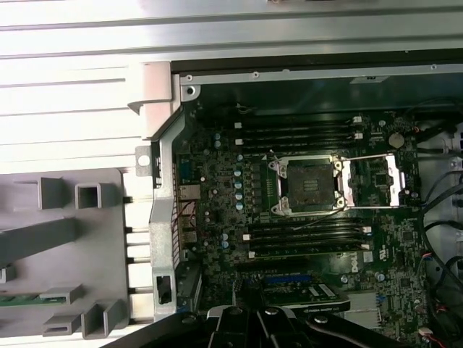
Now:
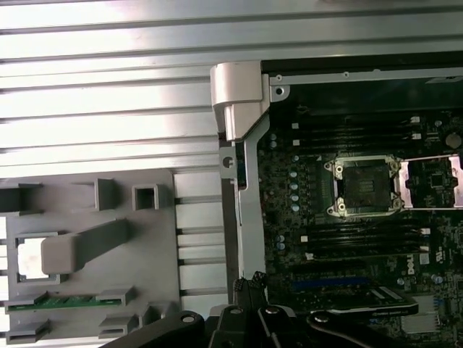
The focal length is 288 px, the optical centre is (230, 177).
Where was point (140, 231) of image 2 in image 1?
[88, 230]
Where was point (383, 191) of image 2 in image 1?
[328, 189]
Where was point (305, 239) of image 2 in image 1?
[247, 237]
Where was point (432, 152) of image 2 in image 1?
[375, 151]
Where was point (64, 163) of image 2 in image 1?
[12, 162]
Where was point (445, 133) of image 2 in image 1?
[389, 132]
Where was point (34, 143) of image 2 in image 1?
out of view
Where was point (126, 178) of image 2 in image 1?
[74, 177]
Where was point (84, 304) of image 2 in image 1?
[28, 302]
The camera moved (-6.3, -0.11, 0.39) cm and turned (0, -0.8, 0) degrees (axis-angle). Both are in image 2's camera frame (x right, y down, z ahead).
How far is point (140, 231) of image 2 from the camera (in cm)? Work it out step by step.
Same point in image 1: (88, 230)
Lens distortion: small
Without the rotation = (88, 230) rotated by (0, 0.8, 0) degrees = (93, 230)
Shift in x = 93 − 140 = -47 px
Pixels from centre = 93 − 230 = -137 px
Depth = (focal length × move right − pixels from centre × move ahead) / shift = (288 × (-6.3) − (-137) × 0.39) / (-47) = (-1814.4 − (-53.43)) / (-47) = -1760.97 / (-47) = 37.5 cm
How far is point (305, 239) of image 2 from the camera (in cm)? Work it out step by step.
Same point in image 1: (247, 237)
Lens distortion: small
Without the rotation = (247, 237) rotated by (0, 0.8, 0) degrees = (251, 237)
Shift in x = 251 − 305 = -54 px
Pixels from centre = 251 − 230 = 21 px
Depth = (focal length × move right − pixels from centre × move ahead) / shift = (288 × (-6.3) − 21 × 0.39) / (-54) = (-1814.4 − 8.19) / (-54) = -1822.59 / (-54) = 33.8 cm
